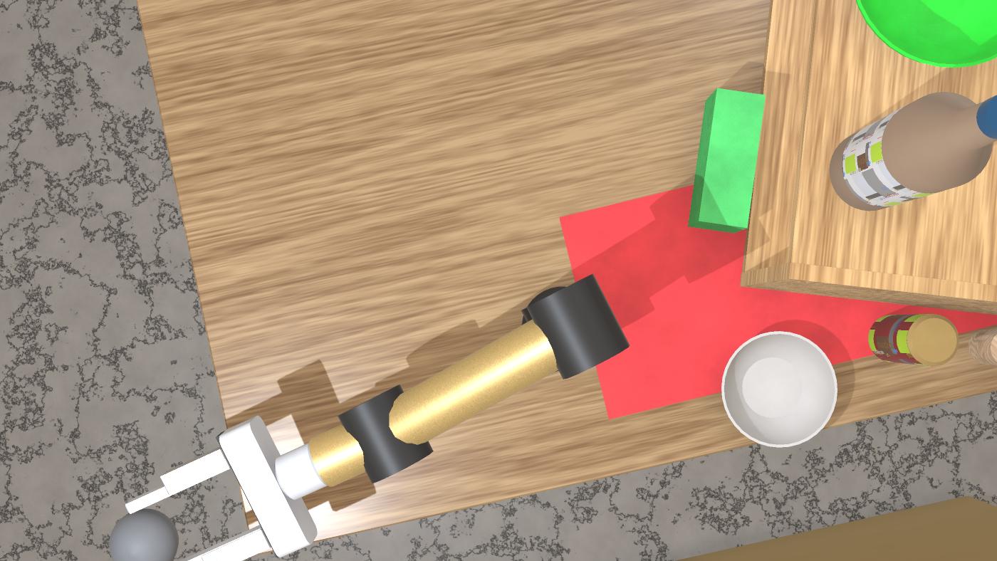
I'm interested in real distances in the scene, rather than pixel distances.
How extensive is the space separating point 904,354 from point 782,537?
108.7 centimetres

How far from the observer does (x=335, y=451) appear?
112.1cm

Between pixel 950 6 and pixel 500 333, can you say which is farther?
pixel 500 333

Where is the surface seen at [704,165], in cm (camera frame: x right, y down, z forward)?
(22.3, -12.5, 126.8)

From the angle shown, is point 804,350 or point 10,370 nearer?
point 804,350

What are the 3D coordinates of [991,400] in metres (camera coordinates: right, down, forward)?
(0.940, 0.229, 2.230)

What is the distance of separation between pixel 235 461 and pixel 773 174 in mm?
660

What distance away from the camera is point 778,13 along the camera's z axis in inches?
51.92

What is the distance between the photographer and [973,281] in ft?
3.61

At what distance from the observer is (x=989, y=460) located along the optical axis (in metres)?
2.23

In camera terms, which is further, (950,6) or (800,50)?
(800,50)

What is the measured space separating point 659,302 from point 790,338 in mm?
148

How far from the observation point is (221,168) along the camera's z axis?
1330 mm

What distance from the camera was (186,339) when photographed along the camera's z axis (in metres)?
2.23

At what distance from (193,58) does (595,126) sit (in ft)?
1.53

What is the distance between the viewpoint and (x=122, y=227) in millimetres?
2243

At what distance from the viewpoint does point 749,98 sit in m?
1.26

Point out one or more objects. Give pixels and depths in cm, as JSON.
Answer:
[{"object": "bottle", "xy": [915, 151], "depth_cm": 90.1}, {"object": "can", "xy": [914, 339], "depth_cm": 118.7}]
